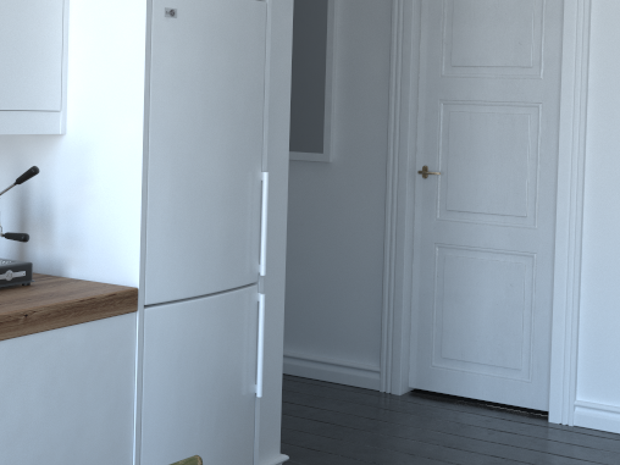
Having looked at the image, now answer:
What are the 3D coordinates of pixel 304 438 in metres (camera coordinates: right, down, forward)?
(-0.02, 0.89, 4.78)

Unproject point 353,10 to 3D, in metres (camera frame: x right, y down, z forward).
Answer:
(0.22, -1.14, 5.47)

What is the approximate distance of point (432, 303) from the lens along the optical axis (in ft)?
17.8

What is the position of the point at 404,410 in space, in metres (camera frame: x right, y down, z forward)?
(0.46, 0.85, 5.21)

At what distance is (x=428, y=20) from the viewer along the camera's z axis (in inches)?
208

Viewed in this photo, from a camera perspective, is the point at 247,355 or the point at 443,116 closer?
the point at 247,355

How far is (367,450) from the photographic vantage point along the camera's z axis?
4.62 metres

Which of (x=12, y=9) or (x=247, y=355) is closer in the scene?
(x=12, y=9)

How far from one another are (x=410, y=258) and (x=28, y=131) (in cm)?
252

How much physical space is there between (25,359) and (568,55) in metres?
2.87

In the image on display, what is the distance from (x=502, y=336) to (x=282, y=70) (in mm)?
1955

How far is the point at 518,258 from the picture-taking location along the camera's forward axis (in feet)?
16.9

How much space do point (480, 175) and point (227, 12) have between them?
2048mm

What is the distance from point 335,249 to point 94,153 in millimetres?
2398

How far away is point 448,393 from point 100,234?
2.51 meters

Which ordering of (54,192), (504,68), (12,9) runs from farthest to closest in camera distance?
(504,68)
(54,192)
(12,9)

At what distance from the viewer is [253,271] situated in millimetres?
3817

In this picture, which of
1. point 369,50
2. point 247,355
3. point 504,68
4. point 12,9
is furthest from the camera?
point 369,50

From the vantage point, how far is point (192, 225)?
11.5 ft

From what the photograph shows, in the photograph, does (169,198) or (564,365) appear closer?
(169,198)

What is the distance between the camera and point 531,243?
16.7ft

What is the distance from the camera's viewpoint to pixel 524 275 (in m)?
5.12

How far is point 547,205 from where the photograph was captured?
198 inches
